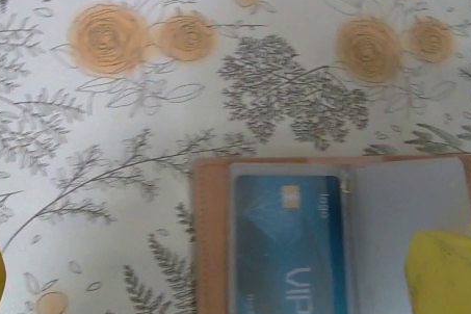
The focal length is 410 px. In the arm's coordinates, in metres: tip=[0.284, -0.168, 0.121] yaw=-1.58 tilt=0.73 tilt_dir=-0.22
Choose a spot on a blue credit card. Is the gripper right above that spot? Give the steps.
Blue credit card: at (288, 309)
Where the gripper would land: (163, 235)
Error right in the image ≈ 0.060 m
Error up in the image ≈ -0.035 m
Image right, in the arm's axes = (cos(yaw), sin(yaw)) = (cos(-1.58), sin(-1.58)) = (-0.009, -1.000)
Image up, in the arm's axes = (-sin(yaw), cos(yaw)) = (1.000, -0.009)
Move = error right × image right + error up × image up = 0.060 × (-0.009, -1.000) + (-0.035) × (1.000, -0.009) = (-0.036, -0.060) m
New position = tip + move = (0.284, -0.168) + (-0.036, -0.060) = (0.248, -0.228) m
Length of the move = √((-0.036)² + (-0.060)²) = 0.070 m
Lined up (within 0.02 m)? 0.070 ≥ 0.02, so no
